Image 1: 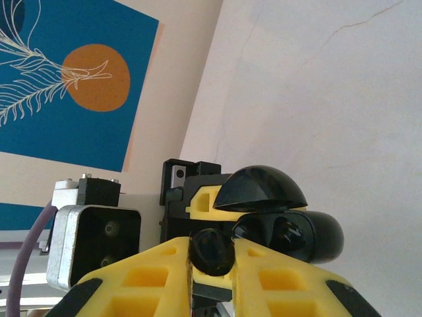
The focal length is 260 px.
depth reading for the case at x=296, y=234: 9 centimetres.
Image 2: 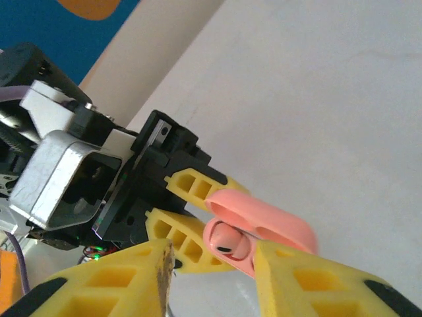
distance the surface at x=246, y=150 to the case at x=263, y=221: 26 centimetres.
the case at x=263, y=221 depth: 12 centimetres.
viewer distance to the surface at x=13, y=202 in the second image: 12 centimetres.
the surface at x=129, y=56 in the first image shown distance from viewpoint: 65 centimetres.
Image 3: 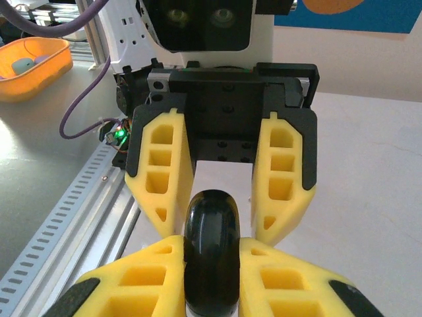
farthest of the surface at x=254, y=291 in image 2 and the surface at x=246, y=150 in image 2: The surface at x=246, y=150 in image 2.
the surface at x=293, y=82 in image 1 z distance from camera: 36 centimetres.
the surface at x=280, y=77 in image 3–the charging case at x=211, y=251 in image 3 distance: 10 centimetres.
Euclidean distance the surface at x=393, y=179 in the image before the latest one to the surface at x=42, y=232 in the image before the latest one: 44 centimetres.
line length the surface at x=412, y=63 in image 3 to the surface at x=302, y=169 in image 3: 73 centimetres.
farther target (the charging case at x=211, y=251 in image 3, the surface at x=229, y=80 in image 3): The surface at x=229, y=80 in image 3.
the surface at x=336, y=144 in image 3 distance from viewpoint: 51 centimetres.
